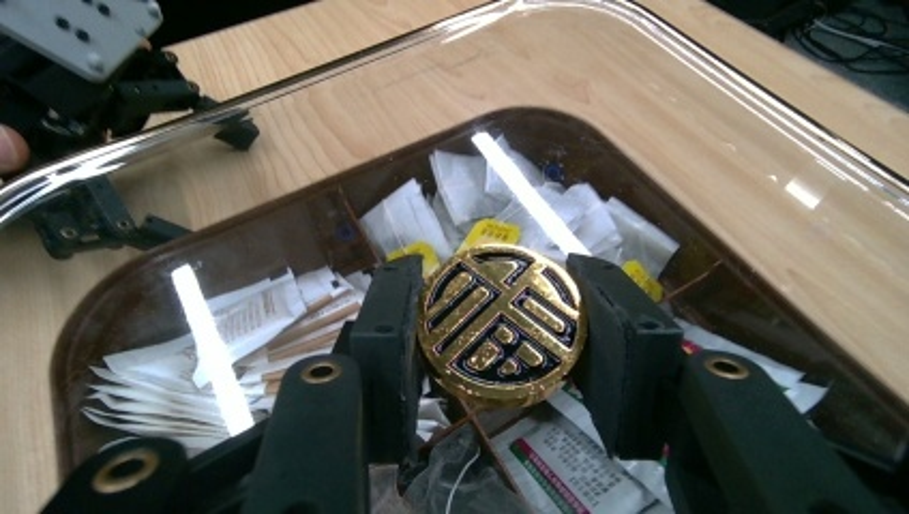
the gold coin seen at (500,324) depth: 88 mm
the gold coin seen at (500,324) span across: 31 mm
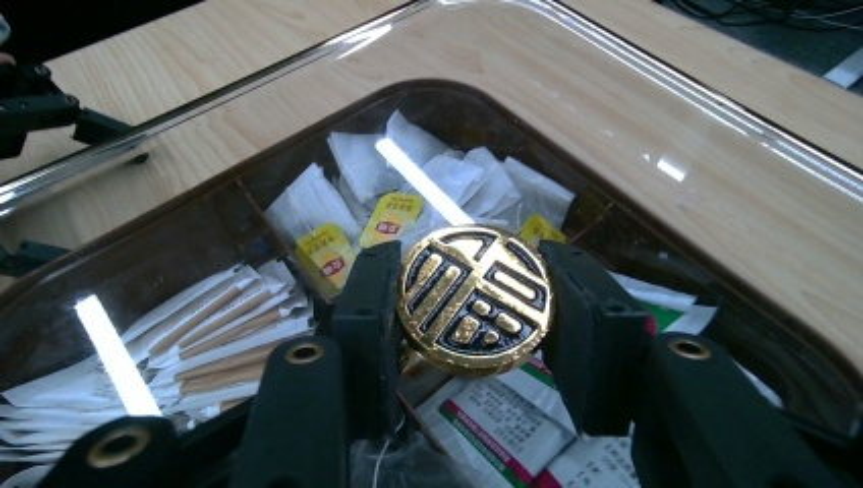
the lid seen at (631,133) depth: 301 mm
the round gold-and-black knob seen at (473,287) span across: 29 mm
